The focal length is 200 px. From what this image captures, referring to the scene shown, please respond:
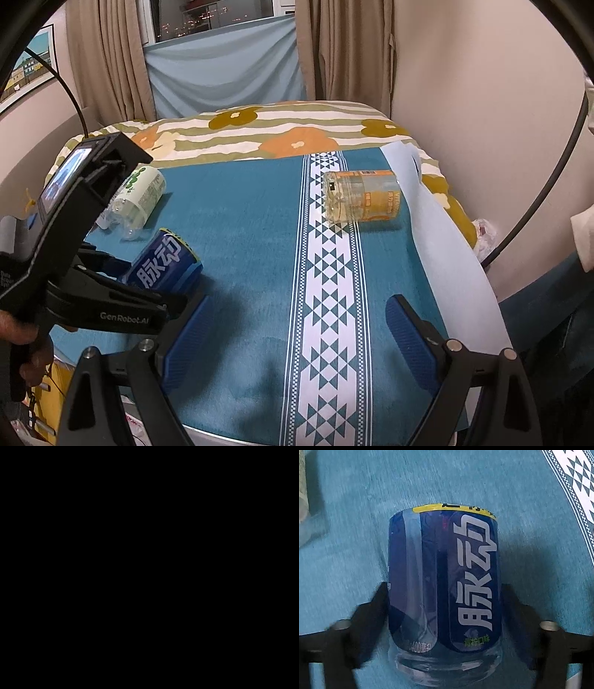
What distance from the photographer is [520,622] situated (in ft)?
0.278

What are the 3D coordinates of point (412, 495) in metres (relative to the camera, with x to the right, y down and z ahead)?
(-0.026, -0.057, 0.144)

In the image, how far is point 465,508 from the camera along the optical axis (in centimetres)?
8.8

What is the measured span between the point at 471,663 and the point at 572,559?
119mm

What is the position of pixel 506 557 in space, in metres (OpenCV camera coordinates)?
(0.044, -0.008, 0.142)

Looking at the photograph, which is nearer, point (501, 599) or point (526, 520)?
point (501, 599)

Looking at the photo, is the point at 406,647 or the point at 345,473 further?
the point at 345,473

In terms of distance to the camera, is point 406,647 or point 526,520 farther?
point 526,520

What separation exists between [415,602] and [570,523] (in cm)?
14.0

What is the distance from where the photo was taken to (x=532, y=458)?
145 millimetres

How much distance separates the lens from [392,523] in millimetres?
96

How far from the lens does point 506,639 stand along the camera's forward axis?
139mm

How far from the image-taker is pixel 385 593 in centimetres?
10.5

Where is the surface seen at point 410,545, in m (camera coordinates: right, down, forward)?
(-0.016, -0.010, 0.088)

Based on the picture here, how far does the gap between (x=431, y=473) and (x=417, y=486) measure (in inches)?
0.62

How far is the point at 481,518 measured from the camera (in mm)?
91

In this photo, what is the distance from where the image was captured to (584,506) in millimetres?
142

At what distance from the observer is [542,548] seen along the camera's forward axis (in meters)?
0.141

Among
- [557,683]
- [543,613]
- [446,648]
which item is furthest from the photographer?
[543,613]

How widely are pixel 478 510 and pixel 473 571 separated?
29 millimetres

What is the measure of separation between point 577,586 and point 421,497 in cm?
14.7

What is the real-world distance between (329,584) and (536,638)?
5.79 inches

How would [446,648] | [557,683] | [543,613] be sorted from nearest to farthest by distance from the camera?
1. [557,683]
2. [446,648]
3. [543,613]
